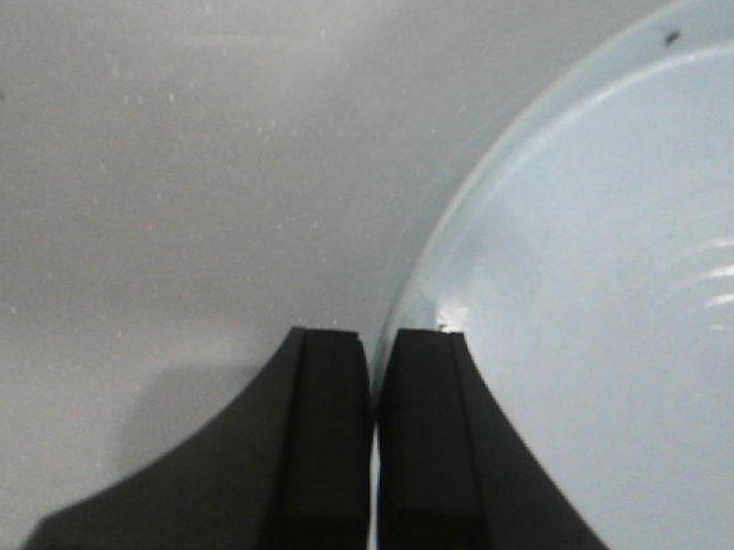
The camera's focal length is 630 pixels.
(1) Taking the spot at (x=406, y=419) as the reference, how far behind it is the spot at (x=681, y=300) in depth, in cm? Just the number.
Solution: 5.9
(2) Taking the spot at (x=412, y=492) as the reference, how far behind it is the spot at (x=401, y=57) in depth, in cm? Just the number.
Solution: 5.7
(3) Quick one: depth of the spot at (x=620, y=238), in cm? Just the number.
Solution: 14.3
